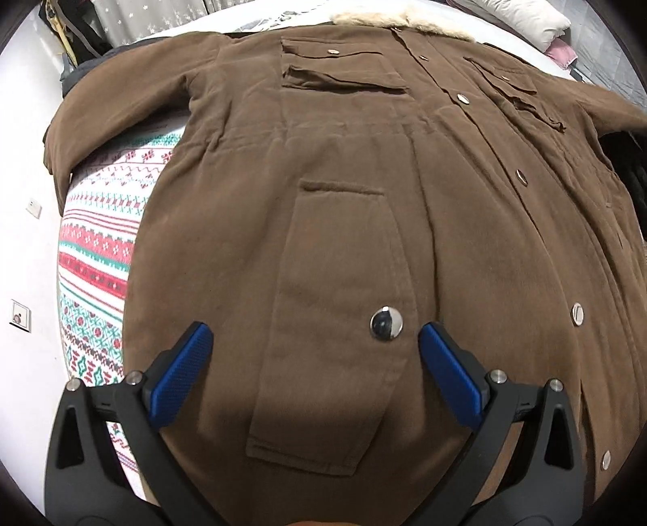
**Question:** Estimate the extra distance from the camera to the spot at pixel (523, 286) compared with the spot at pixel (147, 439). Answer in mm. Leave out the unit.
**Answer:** 65

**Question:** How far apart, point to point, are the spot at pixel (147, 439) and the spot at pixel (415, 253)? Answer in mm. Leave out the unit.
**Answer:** 131

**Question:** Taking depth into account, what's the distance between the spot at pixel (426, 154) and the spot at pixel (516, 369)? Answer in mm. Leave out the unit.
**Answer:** 141

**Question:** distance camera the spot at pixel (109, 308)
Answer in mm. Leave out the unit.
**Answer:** 127

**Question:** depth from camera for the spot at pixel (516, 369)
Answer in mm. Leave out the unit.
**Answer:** 88

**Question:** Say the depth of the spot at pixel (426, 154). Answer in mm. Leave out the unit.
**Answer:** 144

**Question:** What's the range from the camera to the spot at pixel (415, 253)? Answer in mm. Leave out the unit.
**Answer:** 119

